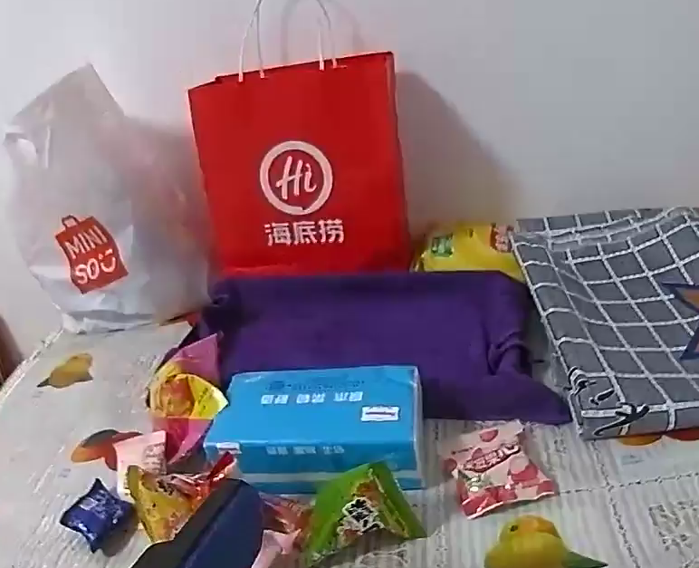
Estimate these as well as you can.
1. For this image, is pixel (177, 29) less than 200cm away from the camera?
Yes
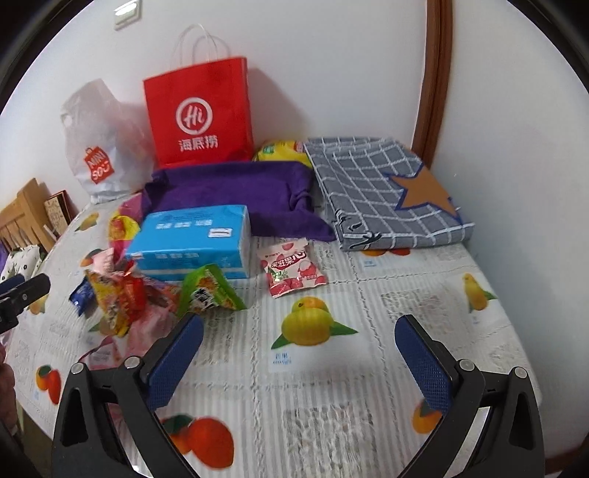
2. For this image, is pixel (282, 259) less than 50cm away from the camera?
Yes
